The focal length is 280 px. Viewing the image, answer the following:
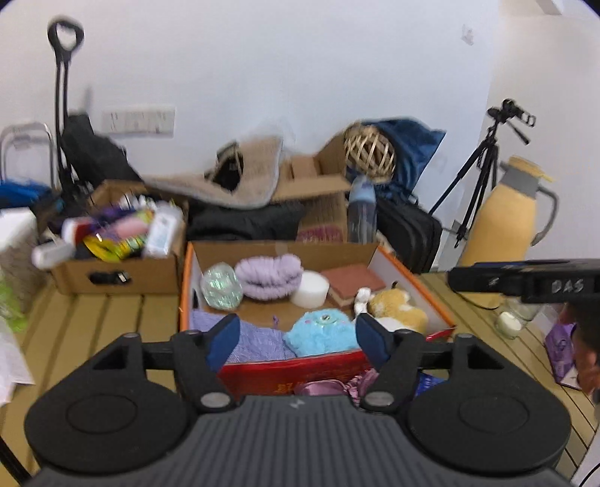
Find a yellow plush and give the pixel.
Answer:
(398, 309)

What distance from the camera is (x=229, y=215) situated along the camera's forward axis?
48.3cm

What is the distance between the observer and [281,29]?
693mm

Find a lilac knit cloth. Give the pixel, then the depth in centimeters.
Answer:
[255,341], 31.0 centimeters

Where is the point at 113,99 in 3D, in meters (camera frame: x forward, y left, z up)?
(0.650, 0.588, 0.479)

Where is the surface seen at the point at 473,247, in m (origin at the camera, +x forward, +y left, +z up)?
(0.486, -0.352, 0.005)

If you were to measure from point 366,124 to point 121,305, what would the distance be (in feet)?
2.835

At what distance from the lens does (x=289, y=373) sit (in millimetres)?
247

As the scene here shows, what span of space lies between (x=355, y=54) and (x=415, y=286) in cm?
84.7

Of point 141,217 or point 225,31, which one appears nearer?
point 141,217

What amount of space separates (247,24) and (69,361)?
954mm

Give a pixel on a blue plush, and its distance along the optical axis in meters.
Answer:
[321,333], 0.314 meters

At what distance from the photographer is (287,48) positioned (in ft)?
2.408

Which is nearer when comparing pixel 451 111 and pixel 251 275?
pixel 251 275

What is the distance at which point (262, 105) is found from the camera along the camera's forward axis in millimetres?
816

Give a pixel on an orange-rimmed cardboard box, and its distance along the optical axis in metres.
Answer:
(413, 279), 0.401 metres

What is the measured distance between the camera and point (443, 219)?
1.283 metres

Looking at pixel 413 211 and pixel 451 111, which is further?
pixel 451 111

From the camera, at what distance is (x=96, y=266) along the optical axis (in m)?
0.316

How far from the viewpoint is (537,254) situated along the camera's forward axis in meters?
1.217

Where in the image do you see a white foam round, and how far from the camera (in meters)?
[310,289], 0.409 meters

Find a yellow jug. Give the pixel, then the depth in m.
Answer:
[503,224], 0.420 m

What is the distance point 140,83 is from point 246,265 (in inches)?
29.05
